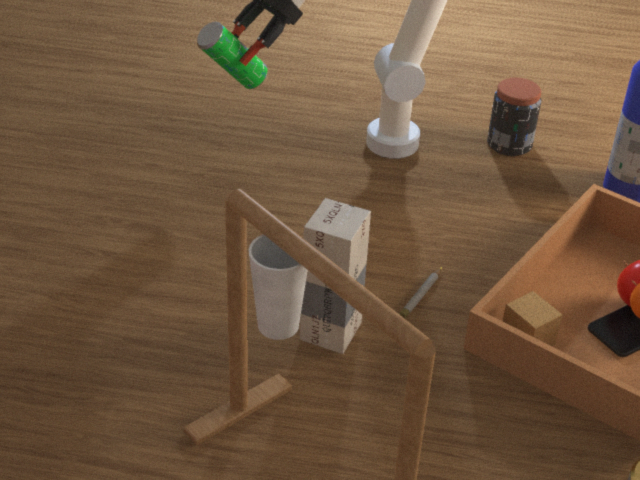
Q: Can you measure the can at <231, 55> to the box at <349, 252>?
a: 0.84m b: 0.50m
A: b
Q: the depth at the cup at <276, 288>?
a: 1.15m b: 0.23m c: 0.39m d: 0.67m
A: a
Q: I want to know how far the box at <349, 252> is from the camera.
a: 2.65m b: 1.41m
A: b
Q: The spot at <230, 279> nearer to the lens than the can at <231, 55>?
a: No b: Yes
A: b
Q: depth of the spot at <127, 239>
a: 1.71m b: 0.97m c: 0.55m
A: a
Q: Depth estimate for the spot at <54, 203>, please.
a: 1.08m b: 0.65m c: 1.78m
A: c
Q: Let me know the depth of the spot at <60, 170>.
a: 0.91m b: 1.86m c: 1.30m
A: b
